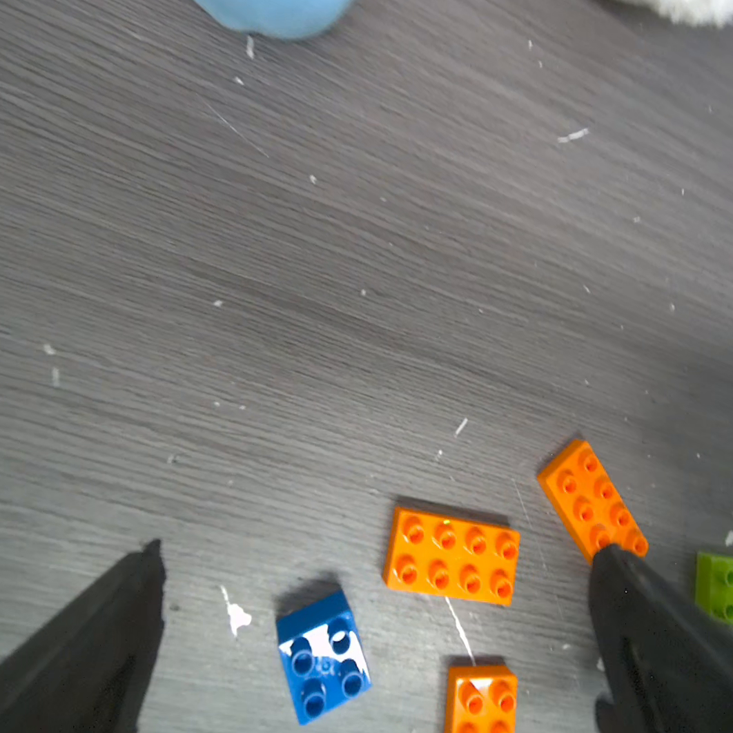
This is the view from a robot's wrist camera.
Question: Does the blue brick stretch wider than 0.02 m? Answer yes or no.
Answer: Yes

Question: Range to the blue brick?
Answer: 0.186 m

